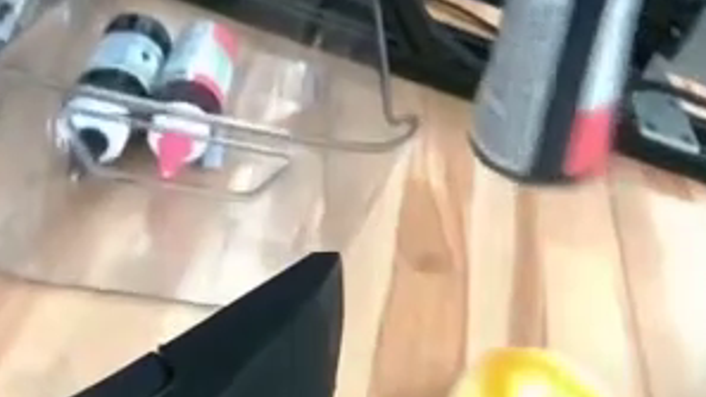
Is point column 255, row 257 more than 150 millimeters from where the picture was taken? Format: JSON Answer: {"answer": true}
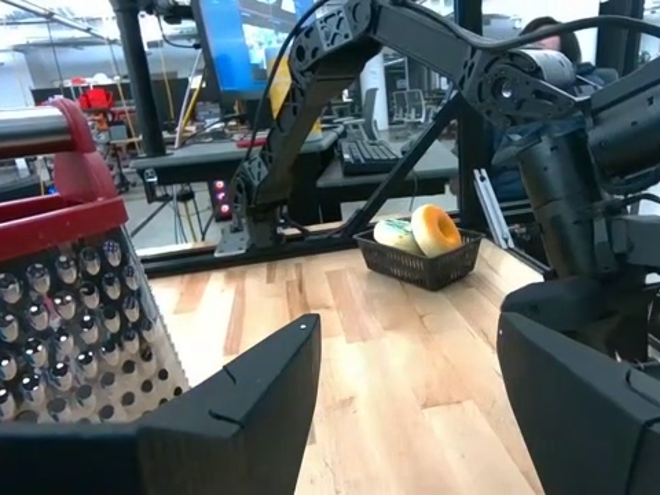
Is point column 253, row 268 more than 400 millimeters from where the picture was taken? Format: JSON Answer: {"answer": true}
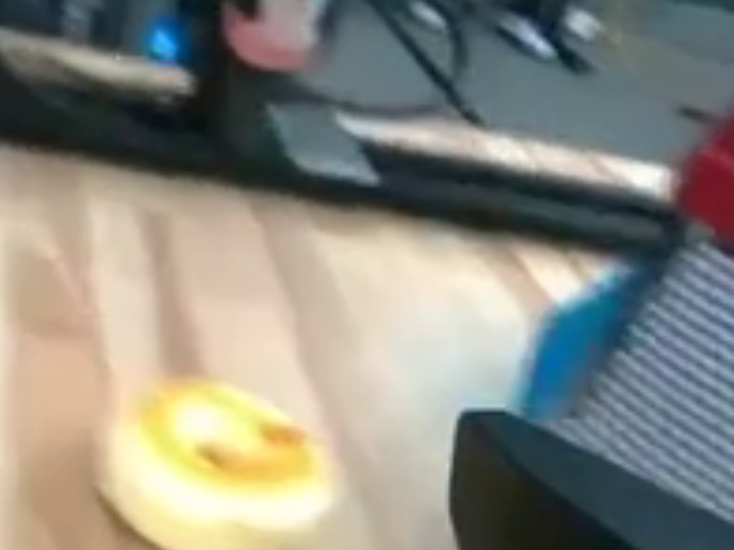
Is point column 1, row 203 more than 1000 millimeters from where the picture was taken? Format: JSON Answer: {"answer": false}
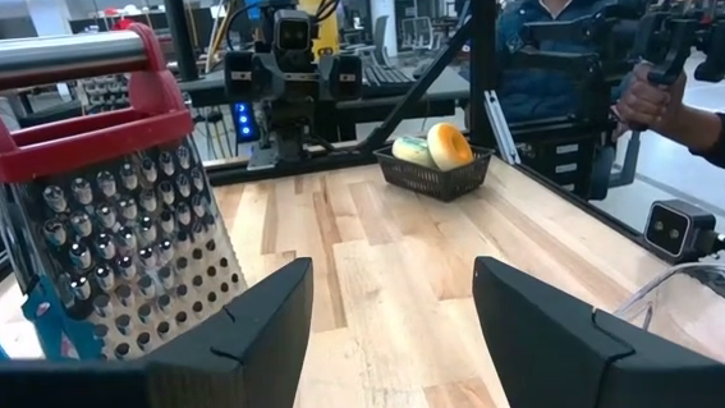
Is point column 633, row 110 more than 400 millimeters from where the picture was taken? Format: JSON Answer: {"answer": true}
